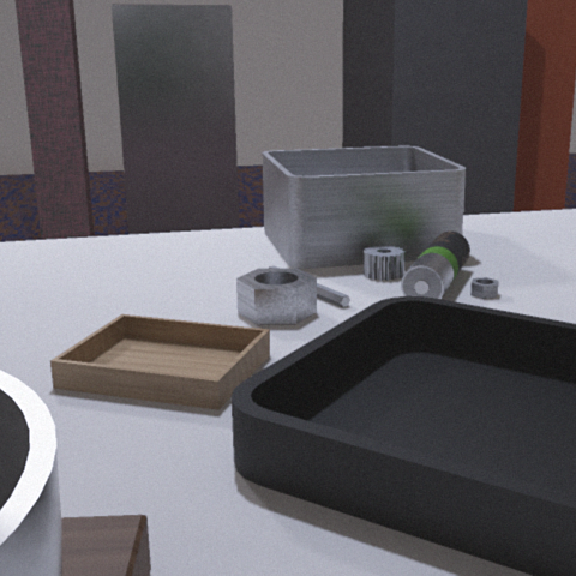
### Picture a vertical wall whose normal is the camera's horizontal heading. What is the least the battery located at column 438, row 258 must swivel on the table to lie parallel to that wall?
68 deg

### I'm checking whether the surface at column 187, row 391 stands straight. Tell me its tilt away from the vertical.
0 deg

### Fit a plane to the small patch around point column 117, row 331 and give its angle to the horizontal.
89 deg

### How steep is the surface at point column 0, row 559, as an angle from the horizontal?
88 deg

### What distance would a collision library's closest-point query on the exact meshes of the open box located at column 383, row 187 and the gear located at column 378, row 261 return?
1 cm

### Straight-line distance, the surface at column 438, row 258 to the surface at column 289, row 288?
8 cm

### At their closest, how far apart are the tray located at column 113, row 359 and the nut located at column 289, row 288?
3 cm

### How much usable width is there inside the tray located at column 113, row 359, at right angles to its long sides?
5 cm

